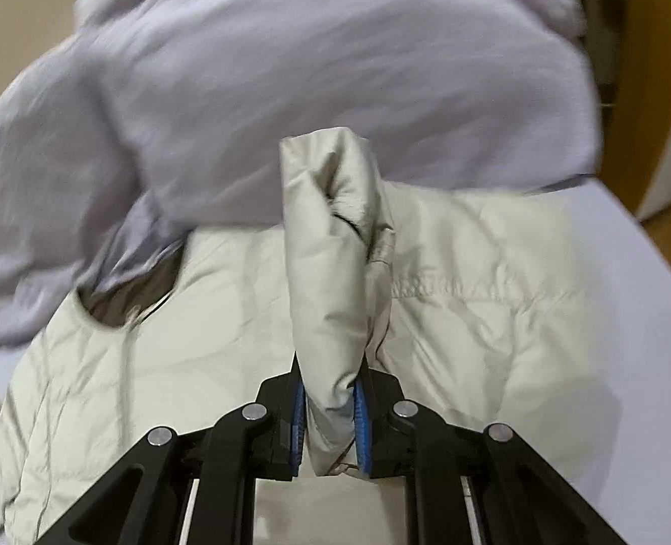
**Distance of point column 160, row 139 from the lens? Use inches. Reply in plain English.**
9.2 inches from the camera.

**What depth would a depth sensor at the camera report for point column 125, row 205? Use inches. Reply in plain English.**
Depth: 12.1 inches.

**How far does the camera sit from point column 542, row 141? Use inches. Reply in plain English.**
Its depth is about 10.3 inches.

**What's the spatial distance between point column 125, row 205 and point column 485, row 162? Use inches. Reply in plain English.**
15.8 inches or so.

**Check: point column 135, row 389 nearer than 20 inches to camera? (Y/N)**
Y

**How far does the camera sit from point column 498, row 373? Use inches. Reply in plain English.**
Somewhere near 7.4 inches.

